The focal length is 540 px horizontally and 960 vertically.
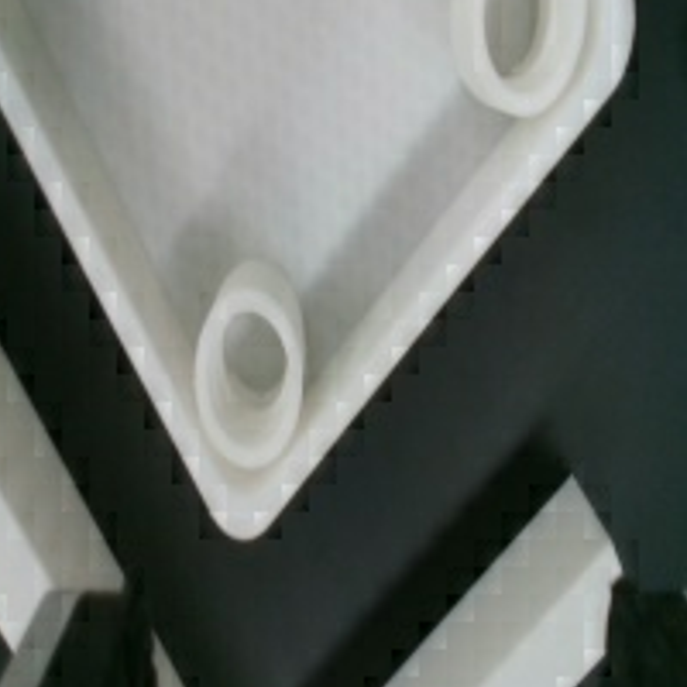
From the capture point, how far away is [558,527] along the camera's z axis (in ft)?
0.652

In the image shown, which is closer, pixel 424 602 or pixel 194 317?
pixel 194 317

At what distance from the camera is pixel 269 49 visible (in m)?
0.178

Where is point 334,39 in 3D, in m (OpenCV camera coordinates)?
(-0.003, -0.056, 0.178)

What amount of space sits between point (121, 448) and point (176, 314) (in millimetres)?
36

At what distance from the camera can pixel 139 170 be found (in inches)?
7.17

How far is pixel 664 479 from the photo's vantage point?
0.213m

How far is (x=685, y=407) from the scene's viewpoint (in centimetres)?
20.8

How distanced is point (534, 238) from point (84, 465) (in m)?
0.169

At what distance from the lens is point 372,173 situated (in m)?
0.186

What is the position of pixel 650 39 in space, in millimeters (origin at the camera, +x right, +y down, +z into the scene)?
(105, -58, 186)

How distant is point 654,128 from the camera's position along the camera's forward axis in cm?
19.1

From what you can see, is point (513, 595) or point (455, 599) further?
point (455, 599)

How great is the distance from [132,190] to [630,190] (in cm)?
17.3

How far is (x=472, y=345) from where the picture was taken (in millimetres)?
199

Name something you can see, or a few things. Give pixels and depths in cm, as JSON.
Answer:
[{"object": "white strip", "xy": [468, 616], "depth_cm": 20.6}]

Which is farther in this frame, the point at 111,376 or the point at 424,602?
the point at 424,602

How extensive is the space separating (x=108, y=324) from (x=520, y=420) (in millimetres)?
151
